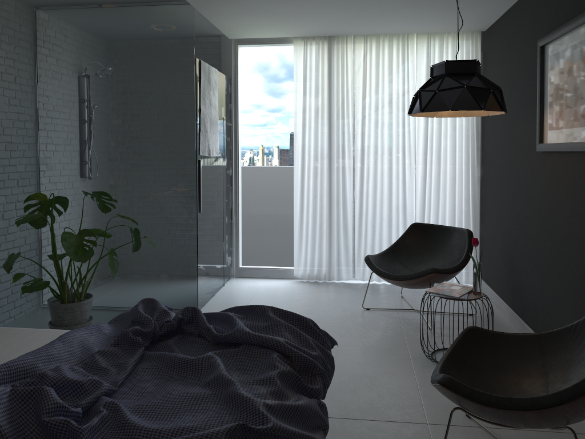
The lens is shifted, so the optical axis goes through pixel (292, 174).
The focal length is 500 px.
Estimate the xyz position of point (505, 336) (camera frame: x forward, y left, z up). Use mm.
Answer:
(2470, -1042, -792)

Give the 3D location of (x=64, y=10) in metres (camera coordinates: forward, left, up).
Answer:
(4.22, 1.91, 1.37)

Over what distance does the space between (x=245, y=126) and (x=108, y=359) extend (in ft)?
11.9

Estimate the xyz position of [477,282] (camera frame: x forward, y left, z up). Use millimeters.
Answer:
(3148, -1156, -671)

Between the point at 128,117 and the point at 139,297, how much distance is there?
1.51 metres

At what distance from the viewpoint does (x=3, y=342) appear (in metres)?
2.39

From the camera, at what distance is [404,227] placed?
503 centimetres

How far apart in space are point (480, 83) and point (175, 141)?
240 centimetres

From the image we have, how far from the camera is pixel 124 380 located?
1838 mm

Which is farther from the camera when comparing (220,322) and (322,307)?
(322,307)

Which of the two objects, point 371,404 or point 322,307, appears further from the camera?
point 322,307

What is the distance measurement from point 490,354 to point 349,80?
10.6ft

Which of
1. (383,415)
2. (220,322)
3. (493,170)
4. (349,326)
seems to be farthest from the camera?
(493,170)

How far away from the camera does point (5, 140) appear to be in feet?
12.8

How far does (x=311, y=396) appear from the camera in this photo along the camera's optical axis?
1.81 metres

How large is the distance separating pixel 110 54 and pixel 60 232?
1572mm

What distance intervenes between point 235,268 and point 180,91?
2109mm

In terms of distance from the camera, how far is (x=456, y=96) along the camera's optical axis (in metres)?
2.93

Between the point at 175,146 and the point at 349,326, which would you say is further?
the point at 175,146

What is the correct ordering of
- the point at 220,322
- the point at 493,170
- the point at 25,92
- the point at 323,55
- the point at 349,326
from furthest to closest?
the point at 323,55 → the point at 493,170 → the point at 25,92 → the point at 349,326 → the point at 220,322

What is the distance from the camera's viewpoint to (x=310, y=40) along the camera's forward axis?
5.09 metres

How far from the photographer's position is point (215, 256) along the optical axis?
470 centimetres

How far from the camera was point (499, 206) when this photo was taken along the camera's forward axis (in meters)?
4.32
